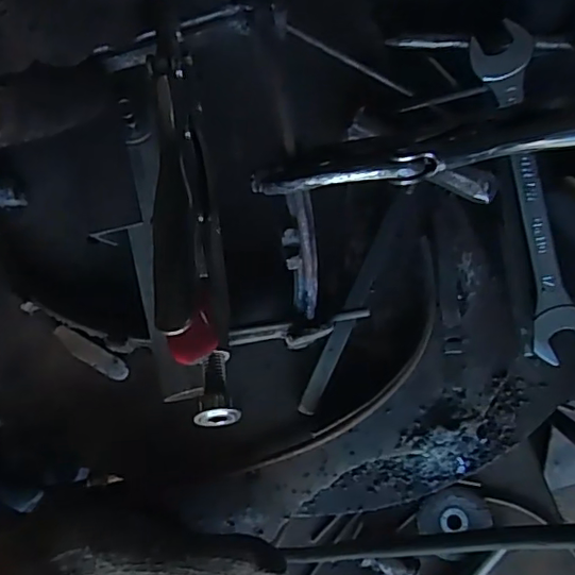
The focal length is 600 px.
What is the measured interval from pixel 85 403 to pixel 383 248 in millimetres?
196

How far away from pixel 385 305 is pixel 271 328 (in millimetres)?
73

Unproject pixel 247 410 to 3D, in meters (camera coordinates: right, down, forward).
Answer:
(-0.023, 0.070, 0.343)

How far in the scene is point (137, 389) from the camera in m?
0.346

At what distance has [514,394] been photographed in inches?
14.65

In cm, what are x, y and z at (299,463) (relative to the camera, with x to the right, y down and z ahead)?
(0.7, 9.9, 33.8)

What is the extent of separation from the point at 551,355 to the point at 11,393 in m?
0.322

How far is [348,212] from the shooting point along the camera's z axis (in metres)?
0.369

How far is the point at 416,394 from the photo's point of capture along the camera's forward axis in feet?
1.142

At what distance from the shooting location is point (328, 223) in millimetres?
370

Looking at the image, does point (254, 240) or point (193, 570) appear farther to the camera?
point (254, 240)

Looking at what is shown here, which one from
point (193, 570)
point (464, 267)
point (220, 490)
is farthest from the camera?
point (464, 267)

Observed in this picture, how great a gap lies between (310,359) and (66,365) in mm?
141

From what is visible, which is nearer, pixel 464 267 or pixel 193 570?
pixel 193 570

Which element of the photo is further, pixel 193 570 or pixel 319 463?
pixel 319 463

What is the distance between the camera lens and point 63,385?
1.132 ft

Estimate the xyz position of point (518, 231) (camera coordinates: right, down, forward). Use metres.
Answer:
(0.144, -0.035, 0.375)

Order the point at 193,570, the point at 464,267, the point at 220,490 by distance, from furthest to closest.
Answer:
the point at 464,267
the point at 220,490
the point at 193,570

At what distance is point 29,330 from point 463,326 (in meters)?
0.253

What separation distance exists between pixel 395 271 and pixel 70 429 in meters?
0.209

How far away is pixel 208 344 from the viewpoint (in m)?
0.182

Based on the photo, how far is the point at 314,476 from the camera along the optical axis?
337 mm

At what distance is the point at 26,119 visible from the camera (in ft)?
0.806
